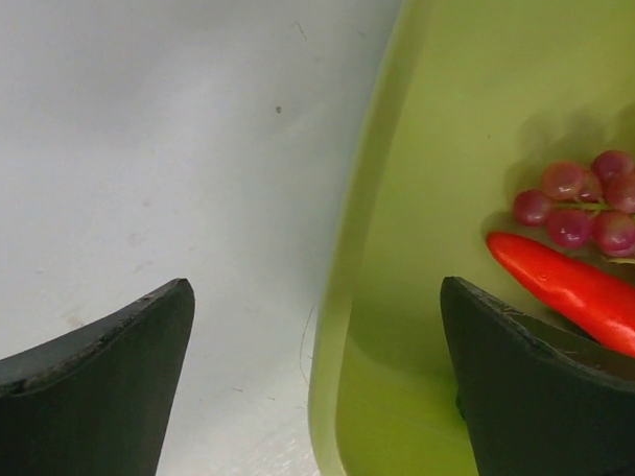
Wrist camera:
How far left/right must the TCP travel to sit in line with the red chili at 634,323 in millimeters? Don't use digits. right by one hundred fifty-seven millimetres
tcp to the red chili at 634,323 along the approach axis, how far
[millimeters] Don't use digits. twenty-six millimetres
